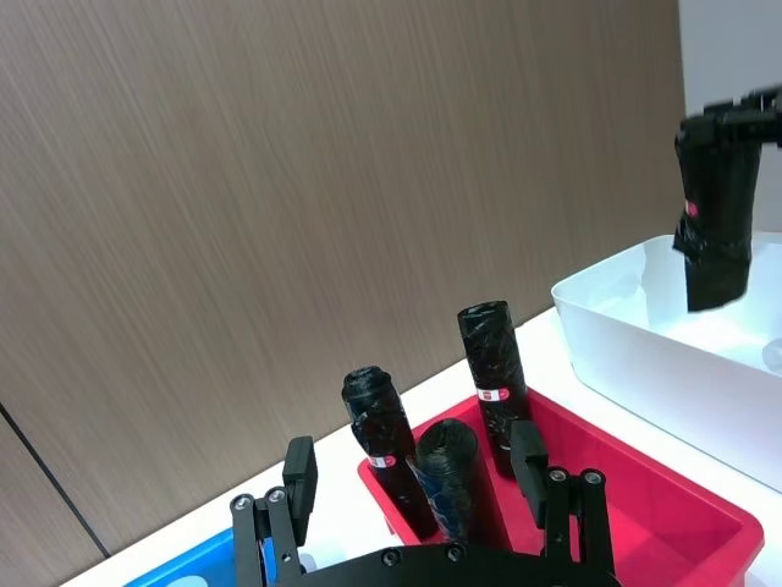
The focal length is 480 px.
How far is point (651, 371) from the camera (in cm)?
42.6
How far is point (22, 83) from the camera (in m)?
0.42
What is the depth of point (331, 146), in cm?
54.6
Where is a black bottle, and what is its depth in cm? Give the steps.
Pixel: (484, 323)
Opposite edges: (478, 395), (525, 383)
Apparent size = sqrt((525 - 478)^2 + (395 - 383)^2) = 49 px
Actual size: about 4.2 cm
Distance from the camera = focal length * actual size / apparent size = 480 * 4.2 / 49 = 41.1 cm
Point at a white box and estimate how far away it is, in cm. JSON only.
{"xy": [697, 373], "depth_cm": 37.7}
